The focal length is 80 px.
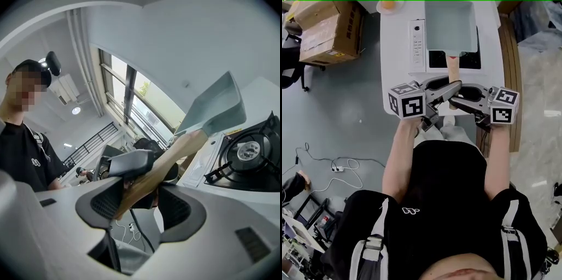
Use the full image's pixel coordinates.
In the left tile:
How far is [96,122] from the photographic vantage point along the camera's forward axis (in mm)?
5692

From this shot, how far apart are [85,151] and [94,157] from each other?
2.609 feet

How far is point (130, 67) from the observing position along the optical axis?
1708 millimetres

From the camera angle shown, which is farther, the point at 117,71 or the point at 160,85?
the point at 117,71

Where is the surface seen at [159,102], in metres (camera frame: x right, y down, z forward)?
(0.499, -0.965, 1.982)

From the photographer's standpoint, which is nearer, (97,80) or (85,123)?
(97,80)

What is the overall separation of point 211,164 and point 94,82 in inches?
199.73

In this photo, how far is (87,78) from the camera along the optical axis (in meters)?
2.896

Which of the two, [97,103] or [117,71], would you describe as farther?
[97,103]

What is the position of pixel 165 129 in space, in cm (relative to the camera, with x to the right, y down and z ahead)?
(81.3, -34.1, 255.8)

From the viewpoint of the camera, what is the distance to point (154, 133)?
3174 millimetres

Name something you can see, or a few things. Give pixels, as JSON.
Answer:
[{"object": "round burner", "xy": [249, 150]}]

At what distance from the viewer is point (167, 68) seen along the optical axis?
979 millimetres

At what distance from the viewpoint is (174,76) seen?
100.0 centimetres

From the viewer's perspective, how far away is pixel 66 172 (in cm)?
431.7

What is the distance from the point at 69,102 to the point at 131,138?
4435mm

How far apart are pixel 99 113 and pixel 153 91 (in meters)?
5.261

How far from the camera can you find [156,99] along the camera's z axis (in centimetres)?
198.4
